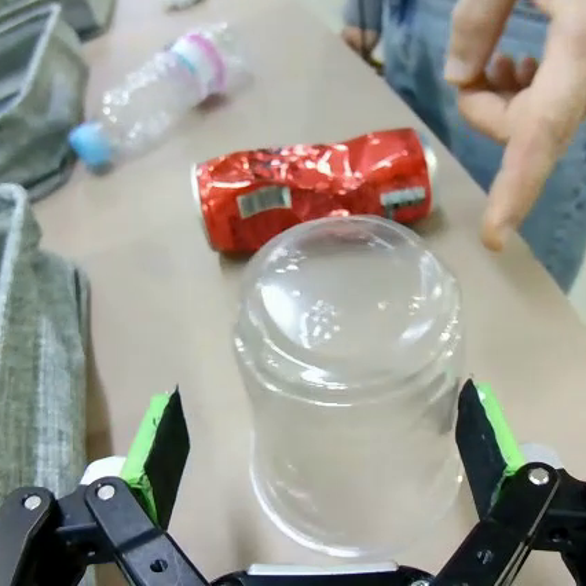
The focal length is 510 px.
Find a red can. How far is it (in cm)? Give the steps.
Position in the image: (252, 194)
Opposite edges: (201, 210), (435, 165)
Size in the image = sqrt((435 - 201)^2 + (210 - 165)^2) = 238 px
Actual size ≈ 12.2 cm
Depth = focal length * actual size / size in the image = 510 * 12.2 / 238 = 26.1 cm
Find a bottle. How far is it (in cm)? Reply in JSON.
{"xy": [201, 66], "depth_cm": 38.1}
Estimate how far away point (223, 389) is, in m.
0.228
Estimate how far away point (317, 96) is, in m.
0.393
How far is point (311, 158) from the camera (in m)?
0.261
